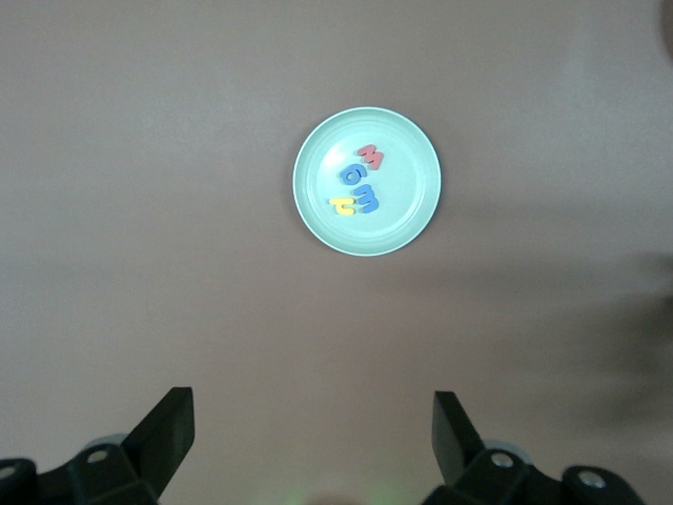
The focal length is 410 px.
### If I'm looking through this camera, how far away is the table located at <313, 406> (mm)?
654 millimeters.

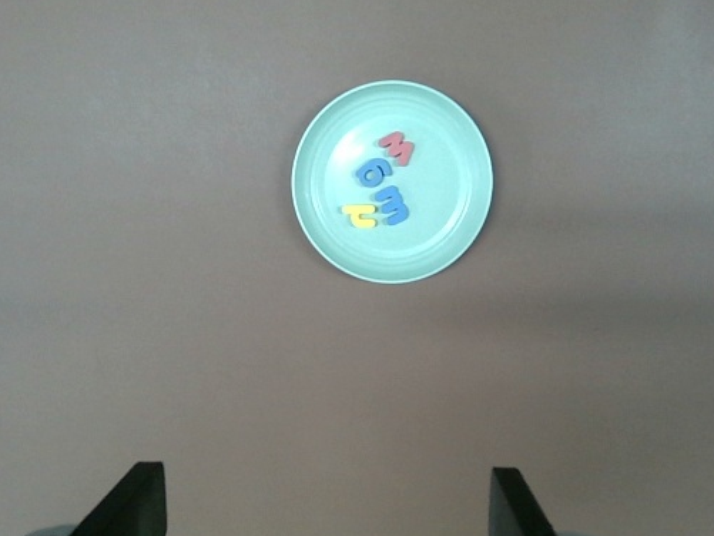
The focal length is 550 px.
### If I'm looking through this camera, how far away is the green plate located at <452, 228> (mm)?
570 millimeters.

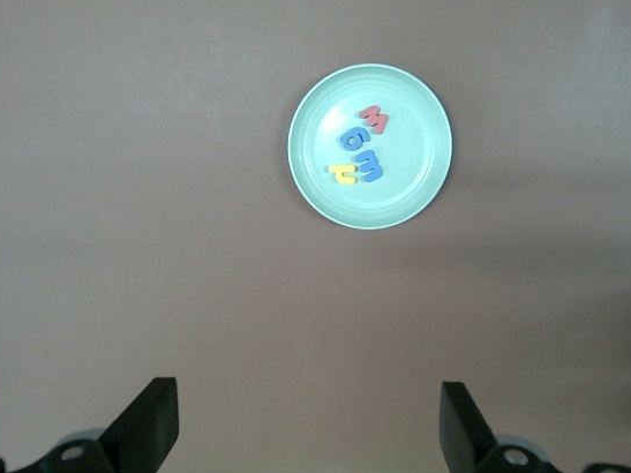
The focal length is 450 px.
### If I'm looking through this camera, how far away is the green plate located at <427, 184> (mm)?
554 millimeters.

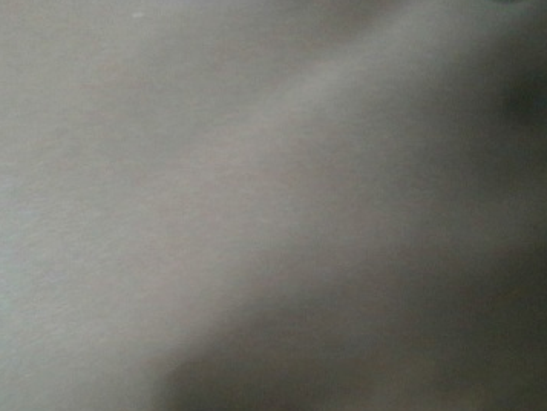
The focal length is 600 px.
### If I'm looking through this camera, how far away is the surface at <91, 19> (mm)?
171 millimeters.

